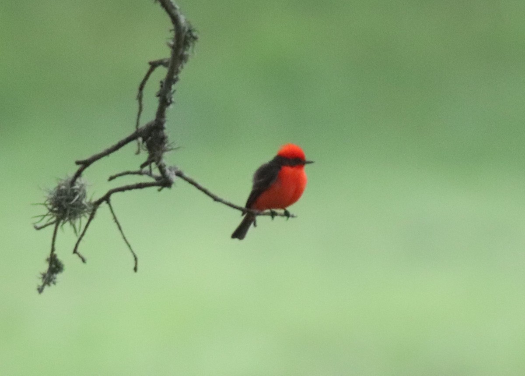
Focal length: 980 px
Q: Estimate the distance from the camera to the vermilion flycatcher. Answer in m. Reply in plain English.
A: Seen from the camera, the vermilion flycatcher lies at a depth of 1.23 meters.
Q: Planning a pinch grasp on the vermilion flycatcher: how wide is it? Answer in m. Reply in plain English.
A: A gripper closing on the vermilion flycatcher needs an opening of about 0.06 meters.
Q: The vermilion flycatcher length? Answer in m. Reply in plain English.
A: The real-world length of the vermilion flycatcher comes to approximately 0.14 meters.
